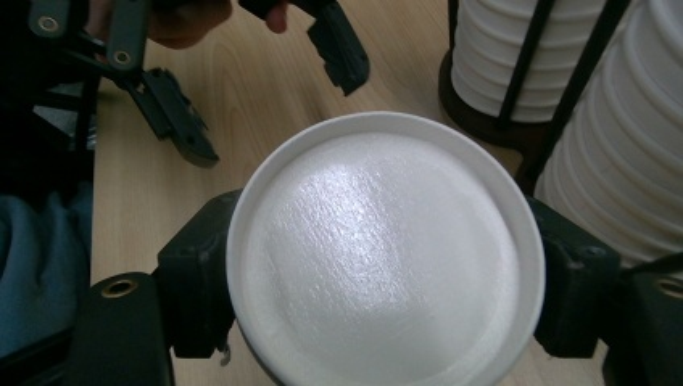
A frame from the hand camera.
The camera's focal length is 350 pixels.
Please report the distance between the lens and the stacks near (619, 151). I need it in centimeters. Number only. 11.5
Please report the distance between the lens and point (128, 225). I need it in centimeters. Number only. 25.2
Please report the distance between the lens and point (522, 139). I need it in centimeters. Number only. 20.7
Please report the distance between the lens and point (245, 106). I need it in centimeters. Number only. 28.2
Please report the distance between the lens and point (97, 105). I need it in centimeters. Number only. 32.2
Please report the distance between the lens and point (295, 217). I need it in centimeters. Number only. 7.8
